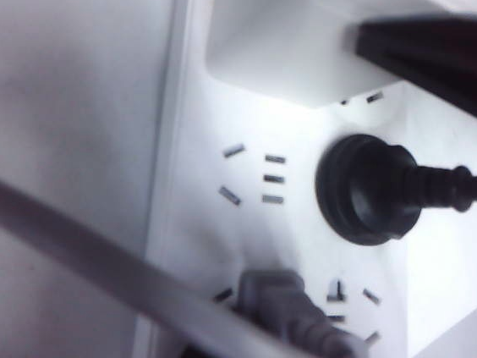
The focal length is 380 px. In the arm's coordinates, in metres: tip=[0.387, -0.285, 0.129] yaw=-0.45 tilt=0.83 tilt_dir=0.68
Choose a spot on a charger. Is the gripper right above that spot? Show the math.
Charger: pixel (281, 36)
Going straight down, the gripper lands at: (212, 303)
Gap right in the picture: about 0.000 m
Gap up in the picture: about 0.060 m
Picture right, in the arm's axes = (cos(yaw), sin(yaw)) = (cos(-0.45), sin(-0.45)) = (0.900, -0.435)
Picture up, in the arm's axes = (-sin(yaw), cos(yaw)) = (0.435, 0.900)
Move = gap right * picture right + gap up * picture up = 0.000 * (0.900, -0.435) + 0.060 * (0.435, 0.900) = (0.026, 0.054) m
Goal = tip + move = (0.387, -0.285) + (0.026, 0.054) = (0.413, -0.231) m
Distance to move = sqrt(0.026^2 + 0.054^2) = 0.060 m
Lined up (within 0.02 m)? 0.060 >= 0.02, so no
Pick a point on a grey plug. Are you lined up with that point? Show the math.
Grey plug: pixel (281, 308)
Going straight down, the gripper lands at: (212, 303)
Gap right in the picture: about 0.013 m
Gap up in the picture: about 0.001 m
Picture right, in the arm's axes = (cos(yaw), sin(yaw)) = (cos(-0.45), sin(-0.45)) = (0.900, -0.435)
Picture up, in the arm's axes = (-sin(yaw), cos(yaw)) = (0.435, 0.900)
Move = gap right * picture right + gap up * picture up = 0.013 * (0.900, -0.435) + 0.001 * (0.435, 0.900) = (0.012, -0.005) m
Goal = tip + move = (0.387, -0.285) + (0.012, -0.005) = (0.399, -0.290) m
Distance to move = sqrt(0.012^2 + (-0.005)^2) = 0.013 m
Lined up (within 0.02 m)? 0.013 < 0.02, so yes
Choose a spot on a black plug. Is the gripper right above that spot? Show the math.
Black plug: pixel (370, 191)
Going straight down, the gripper lands at: (212, 303)
Gap right in the picture: about 0.043 m
Gap up in the picture: about 0.032 m
Picture right, in the arm's axes = (cos(yaw), sin(yaw)) = (cos(-0.45), sin(-0.45)) = (0.900, -0.435)
Picture up, in the arm's axes = (-sin(yaw), cos(yaw)) = (0.435, 0.900)
Move = gap right * picture right + gap up * picture up = 0.043 * (0.900, -0.435) + 0.032 * (0.435, 0.900) = (0.053, 0.010) m
Goal = tip + move = (0.387, -0.285) + (0.053, 0.010) = (0.440, -0.275) m
Distance to move = sqrt(0.053^2 + 0.010^2) = 0.054 m
Lined up (within 0.02 m)? 0.054 >= 0.02, so no
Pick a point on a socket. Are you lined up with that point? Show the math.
Socket: pixel (273, 179)
Going straight down, the gripper lands at: (212, 303)
Gap right in the picture: about 0.017 m
Gap up in the picture: about 0.035 m
Picture right, in the arm's axes = (cos(yaw), sin(yaw)) = (cos(-0.45), sin(-0.45)) = (0.900, -0.435)
Picture up, in the arm's axes = (-sin(yaw), cos(yaw)) = (0.435, 0.900)
Move = gap right * picture right + gap up * picture up = 0.017 * (0.900, -0.435) + 0.035 * (0.435, 0.900) = (0.031, 0.024) m
Goal = tip + move = (0.387, -0.285) + (0.031, 0.024) = (0.418, -0.261) m
Distance to move = sqrt(0.031^2 + 0.024^2) = 0.039 m
Lined up (within 0.02 m)? 0.039 >= 0.02, so no
